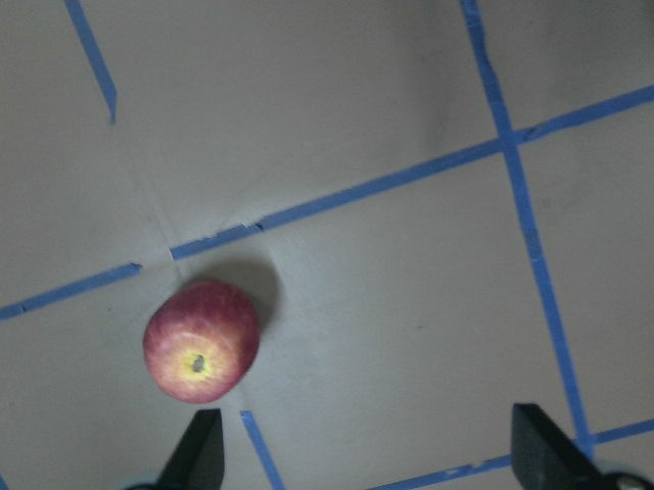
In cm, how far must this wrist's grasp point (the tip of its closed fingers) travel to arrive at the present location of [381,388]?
21.3

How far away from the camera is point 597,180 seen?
316 mm

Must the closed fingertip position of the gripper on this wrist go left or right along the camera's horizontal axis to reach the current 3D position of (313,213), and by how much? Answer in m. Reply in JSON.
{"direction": "left", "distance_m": 0.023}

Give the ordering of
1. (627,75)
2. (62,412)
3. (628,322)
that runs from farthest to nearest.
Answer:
(62,412) > (628,322) > (627,75)

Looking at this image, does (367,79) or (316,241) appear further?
(316,241)

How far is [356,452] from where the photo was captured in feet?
1.249

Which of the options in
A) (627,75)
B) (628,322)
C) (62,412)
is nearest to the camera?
(627,75)

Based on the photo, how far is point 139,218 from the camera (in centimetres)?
34.3

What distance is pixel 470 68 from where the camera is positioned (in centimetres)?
30.4

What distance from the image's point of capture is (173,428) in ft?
1.267

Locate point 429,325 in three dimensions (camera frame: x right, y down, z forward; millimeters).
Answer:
(74, 59, 349)

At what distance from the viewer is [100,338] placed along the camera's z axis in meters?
0.370

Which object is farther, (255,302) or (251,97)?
(255,302)

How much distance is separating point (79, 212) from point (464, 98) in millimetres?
281

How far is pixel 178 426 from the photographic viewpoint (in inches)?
15.17

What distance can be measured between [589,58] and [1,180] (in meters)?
0.410

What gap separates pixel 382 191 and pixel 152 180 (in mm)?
162

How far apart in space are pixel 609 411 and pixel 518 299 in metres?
0.117

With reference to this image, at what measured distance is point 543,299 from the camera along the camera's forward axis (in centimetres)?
33.9

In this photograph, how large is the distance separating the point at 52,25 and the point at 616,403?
1.582 ft

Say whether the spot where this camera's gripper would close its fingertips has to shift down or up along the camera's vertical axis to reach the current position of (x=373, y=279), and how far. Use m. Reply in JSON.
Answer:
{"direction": "up", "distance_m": 0.033}

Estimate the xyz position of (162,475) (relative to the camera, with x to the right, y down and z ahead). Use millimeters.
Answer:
(-39, 55, 113)

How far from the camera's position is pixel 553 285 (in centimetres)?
33.6

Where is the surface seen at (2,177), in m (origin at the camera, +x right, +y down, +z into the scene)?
(-0.236, -0.049, 0.342)

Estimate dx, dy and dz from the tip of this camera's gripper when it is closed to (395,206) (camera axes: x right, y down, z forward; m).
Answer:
(0.034, -0.084, 0.169)

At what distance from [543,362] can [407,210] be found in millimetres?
154

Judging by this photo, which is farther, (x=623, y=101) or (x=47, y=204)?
(x=47, y=204)
